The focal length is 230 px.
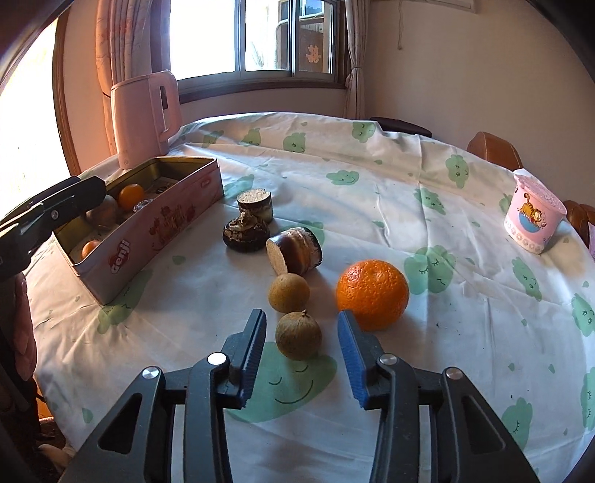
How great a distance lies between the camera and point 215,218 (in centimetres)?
22.8

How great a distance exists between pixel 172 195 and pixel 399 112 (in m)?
2.475

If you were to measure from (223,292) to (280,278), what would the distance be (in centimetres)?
5.0

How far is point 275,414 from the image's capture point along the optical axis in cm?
9.9

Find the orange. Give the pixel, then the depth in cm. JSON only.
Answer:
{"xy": [373, 294], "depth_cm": 12.2}

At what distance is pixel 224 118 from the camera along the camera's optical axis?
1.380 ft

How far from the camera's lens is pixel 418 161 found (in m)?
0.306

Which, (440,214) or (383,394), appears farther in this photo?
(440,214)

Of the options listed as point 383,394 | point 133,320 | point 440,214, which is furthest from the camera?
point 440,214

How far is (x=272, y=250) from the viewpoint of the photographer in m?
0.163

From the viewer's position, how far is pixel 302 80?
1416 mm

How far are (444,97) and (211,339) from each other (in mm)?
2520

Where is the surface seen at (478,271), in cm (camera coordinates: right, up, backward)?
(17.4, -1.5, -17.2)

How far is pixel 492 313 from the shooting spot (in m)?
0.139

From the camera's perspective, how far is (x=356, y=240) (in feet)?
0.665

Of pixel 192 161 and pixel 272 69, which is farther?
pixel 272 69

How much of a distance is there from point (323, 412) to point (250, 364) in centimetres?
5.7

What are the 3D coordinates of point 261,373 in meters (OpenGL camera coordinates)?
(-0.022, -0.067, -0.117)
